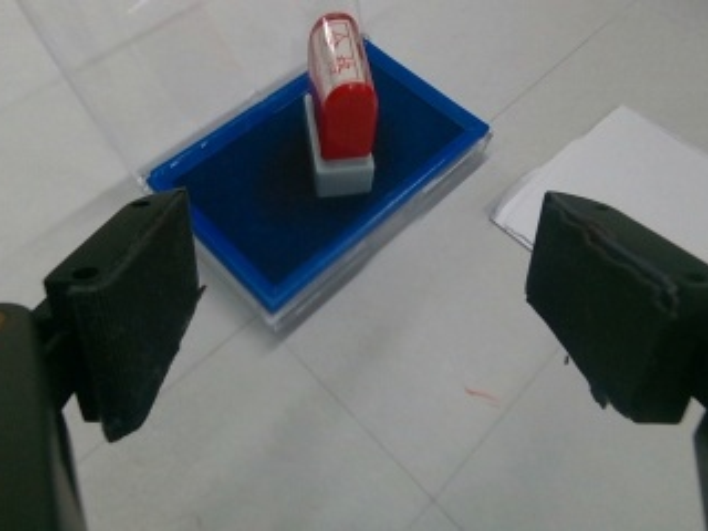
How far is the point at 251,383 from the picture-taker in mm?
177

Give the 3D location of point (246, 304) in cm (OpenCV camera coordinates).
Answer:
(-4.3, 1.5, 19.0)

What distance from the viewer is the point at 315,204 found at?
0.198m

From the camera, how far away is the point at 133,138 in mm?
224

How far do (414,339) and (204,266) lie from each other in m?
0.090

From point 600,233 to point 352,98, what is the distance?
0.338 ft

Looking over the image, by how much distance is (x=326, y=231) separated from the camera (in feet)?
0.630

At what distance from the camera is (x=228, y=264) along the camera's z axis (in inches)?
7.15

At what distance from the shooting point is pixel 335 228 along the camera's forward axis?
19.3 centimetres

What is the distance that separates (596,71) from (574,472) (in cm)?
21.0

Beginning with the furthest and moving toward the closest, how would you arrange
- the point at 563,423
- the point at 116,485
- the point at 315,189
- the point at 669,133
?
the point at 669,133 → the point at 315,189 → the point at 563,423 → the point at 116,485

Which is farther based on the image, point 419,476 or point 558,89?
point 558,89

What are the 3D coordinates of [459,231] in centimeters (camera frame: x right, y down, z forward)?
(4.6, -1.5, 21.4)

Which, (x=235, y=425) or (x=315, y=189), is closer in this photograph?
(x=235, y=425)

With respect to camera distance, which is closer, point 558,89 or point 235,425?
point 235,425

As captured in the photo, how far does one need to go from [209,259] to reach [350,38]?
10.2 cm

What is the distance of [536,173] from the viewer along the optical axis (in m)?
0.231

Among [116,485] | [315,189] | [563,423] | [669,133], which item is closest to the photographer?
[116,485]

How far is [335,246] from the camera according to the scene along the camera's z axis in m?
0.188

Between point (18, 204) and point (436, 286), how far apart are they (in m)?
0.185

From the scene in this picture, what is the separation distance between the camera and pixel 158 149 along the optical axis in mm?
222

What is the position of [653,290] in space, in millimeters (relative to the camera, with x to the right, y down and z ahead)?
(46, 4, 76)

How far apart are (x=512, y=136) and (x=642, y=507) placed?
167mm
